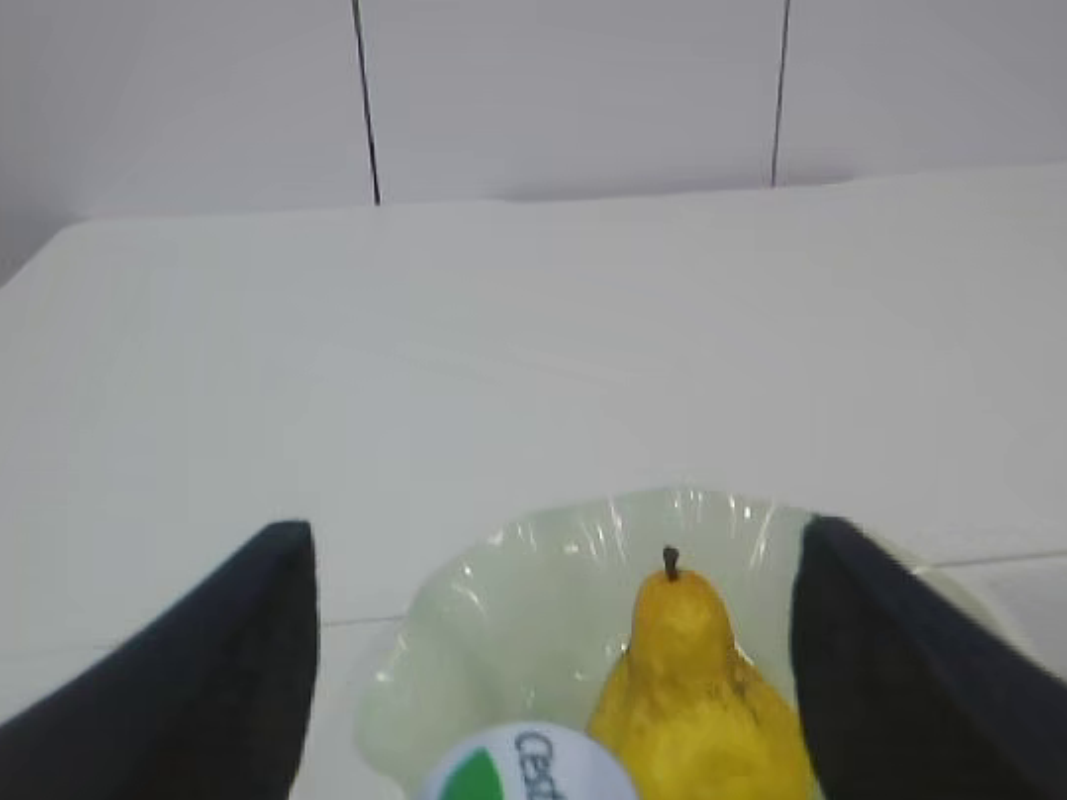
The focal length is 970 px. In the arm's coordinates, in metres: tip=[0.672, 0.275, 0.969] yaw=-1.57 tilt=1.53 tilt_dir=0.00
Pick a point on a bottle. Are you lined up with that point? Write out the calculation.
Bottle: pixel (533, 781)
Going straight down, the gripper lands at: (550, 790)
Offset right in the image ≈ -0.002 m
Offset up in the image ≈ 0.001 m
Image right, in the arm's axes = (cos(yaw), sin(yaw)) = (cos(-1.57), sin(-1.57)) = (0.001, -1.000)
Image up, in the arm's axes = (-sin(yaw), cos(yaw)) = (1.000, 0.001)
Move = offset right × image right + offset up × image up = -0.002 × (0.001, -1.000) + 0.001 × (1.000, 0.001) = (0.001, 0.002) m
Goal = tip + move = (0.672, 0.275) + (0.001, 0.002) = (0.673, 0.277) m
Length of the move = √(0.001² + 0.002²) = 0.002 m
Lined up (within 0.02 m)? 0.002 < 0.02, so yes
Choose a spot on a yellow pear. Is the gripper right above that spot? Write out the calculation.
Yellow pear: pixel (705, 739)
Going straight down, the gripper lands at: (550, 790)
Offset right in the image ≈ 0.050 m
Offset up in the image ≈ 0.120 m
Image right, in the arm's axes = (cos(yaw), sin(yaw)) = (cos(-1.57), sin(-1.57)) = (0.001, -1.000)
Image up, in the arm's axes = (-sin(yaw), cos(yaw)) = (1.000, 0.001)
Move = offset right × image right + offset up × image up = 0.050 × (0.001, -1.000) + 0.120 × (1.000, 0.001) = (0.120, -0.050) m
Goal = tip + move = (0.672, 0.275) + (0.120, -0.050) = (0.792, 0.225) m
Length of the move = √(0.120² + (-0.050)²) = 0.130 m
Lined up (within 0.02 m)? 0.130 ≥ 0.02, so no
